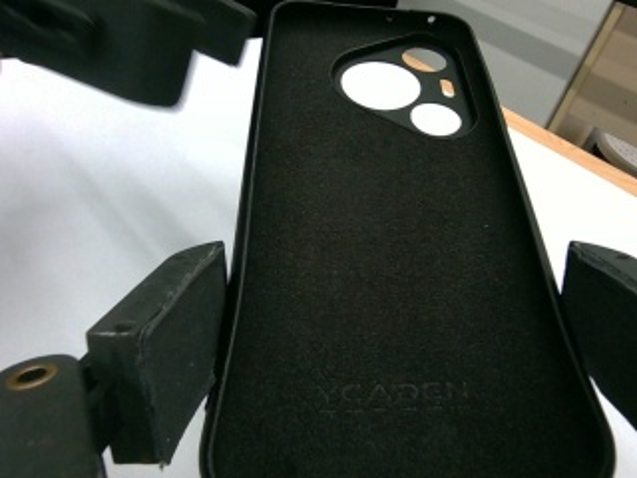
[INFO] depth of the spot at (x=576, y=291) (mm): 84
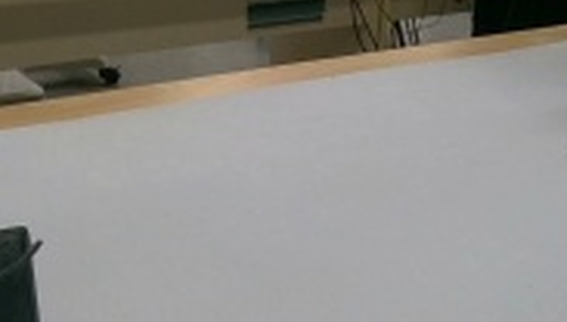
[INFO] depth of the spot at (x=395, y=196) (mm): 353
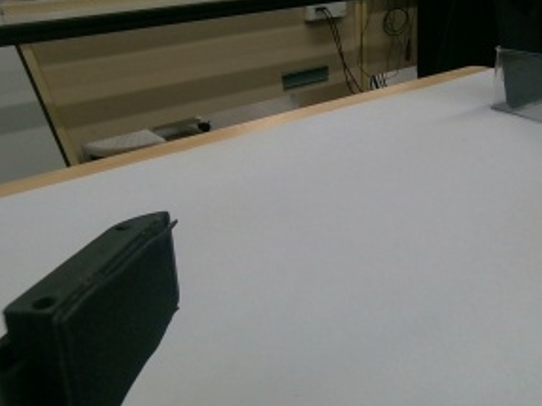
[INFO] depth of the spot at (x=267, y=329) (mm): 230
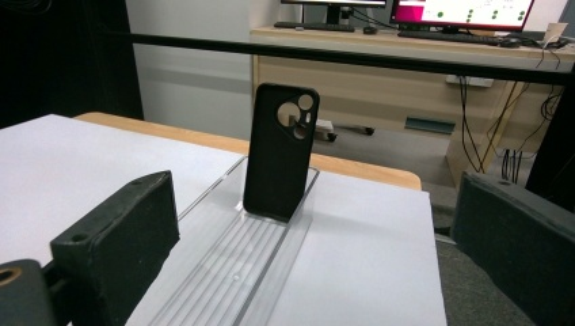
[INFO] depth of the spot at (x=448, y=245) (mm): 1221
